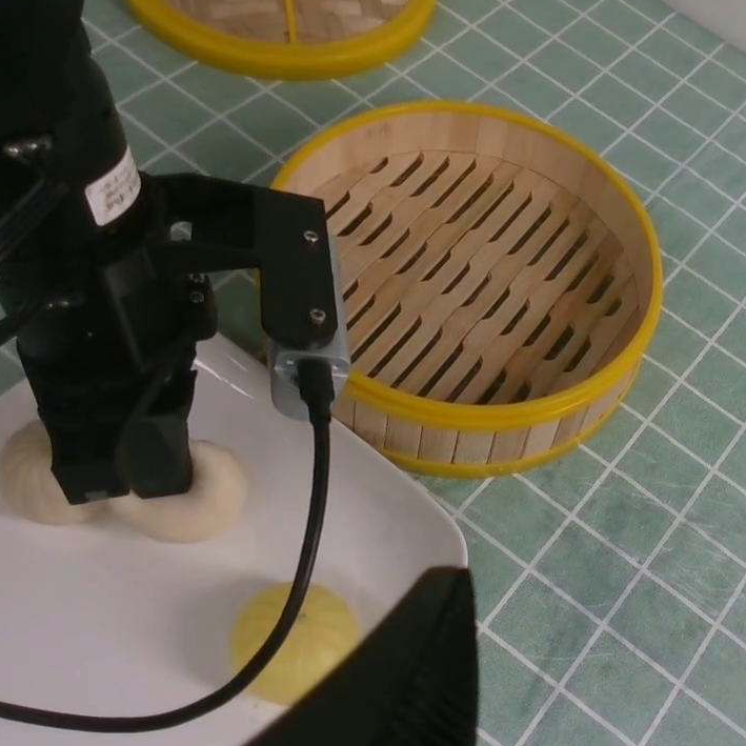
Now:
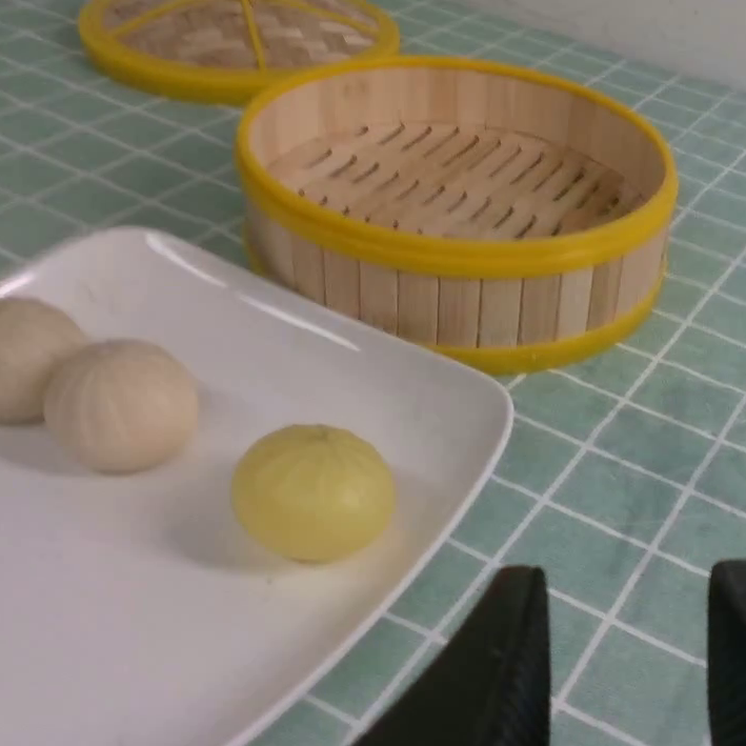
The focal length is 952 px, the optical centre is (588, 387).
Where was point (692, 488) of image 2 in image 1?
[607, 624]
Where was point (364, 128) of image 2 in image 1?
[384, 160]
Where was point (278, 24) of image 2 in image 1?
out of view
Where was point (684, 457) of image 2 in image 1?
[608, 587]
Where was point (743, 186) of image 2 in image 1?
[744, 232]
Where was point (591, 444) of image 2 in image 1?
[533, 567]
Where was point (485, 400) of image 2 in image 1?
[444, 541]
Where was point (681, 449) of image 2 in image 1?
[607, 578]
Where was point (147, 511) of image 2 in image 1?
[170, 624]
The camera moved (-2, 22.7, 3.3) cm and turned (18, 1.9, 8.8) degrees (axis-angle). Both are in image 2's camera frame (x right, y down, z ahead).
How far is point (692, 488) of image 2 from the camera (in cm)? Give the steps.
Match in image 1: (607, 624)
Lens distortion: small
With the camera's turn undone = (607, 624) rotated by (-18, -1.9, -8.8) degrees = (642, 975)
Shift in y = 975 - 488 = 487 px
Pixels from centre = 975 - 387 = 588 px
Depth = (focal length * move down - pixels from centre * move ahead) / shift = (952 * 22.7 - 588 * 3.3) / 487 = (21610.4 - 1940.4) / 487 = 19670 / 487 = 40.4 cm
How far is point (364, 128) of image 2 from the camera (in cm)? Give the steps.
Match in image 1: (384, 160)
Lens distortion: small
With the camera's turn undone = (384, 160) rotated by (-18, -1.9, -8.8) degrees = (346, 497)
Shift in y = 497 - 128 = 369 px
Pixels from centre = 497 - 387 = 110 px
Depth = (focal length * move down - pixels from centre * move ahead) / shift = (952 * 22.7 - 110 * 3.3) / 369 = (21610.4 - 363) / 369 = 21247.4 / 369 = 57.6 cm
